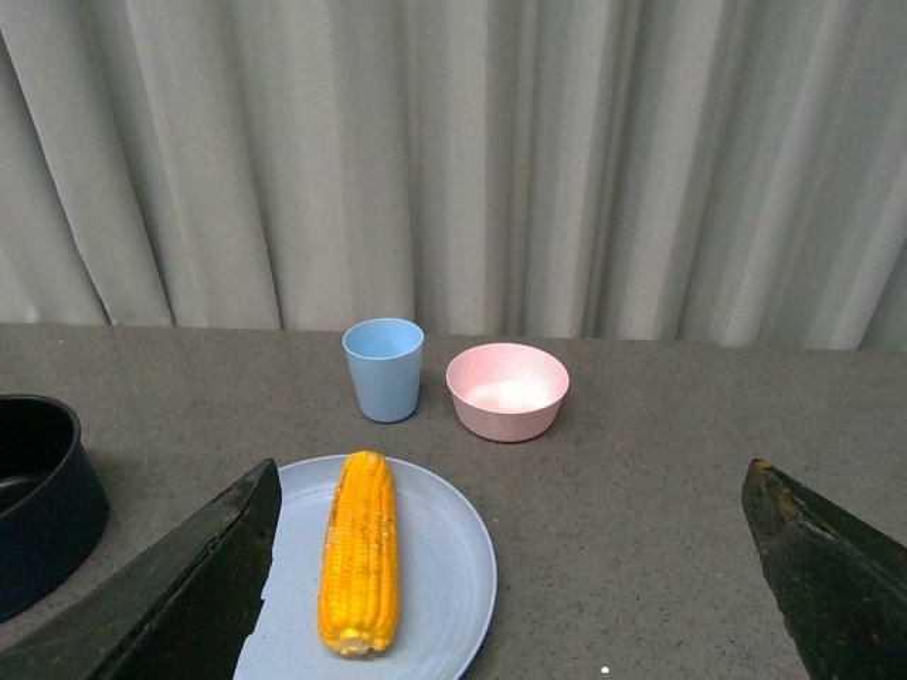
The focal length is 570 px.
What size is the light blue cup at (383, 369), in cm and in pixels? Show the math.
Physical size ≈ 10.5 cm
Opposite edges: (383, 319), (383, 421)
Apparent size = 421 − 319 = 102 px
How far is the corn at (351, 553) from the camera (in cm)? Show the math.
Physical size ≈ 4.8 cm
Opposite edges: (323, 553), (397, 553)
Apparent size = 397 − 323 = 74 px
Distance = focal length × physical size ÷ apparent size = 570 × 4.8 ÷ 74 = 37.0 cm
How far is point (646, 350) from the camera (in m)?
0.682
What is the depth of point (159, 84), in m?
0.569
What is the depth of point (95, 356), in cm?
67.6
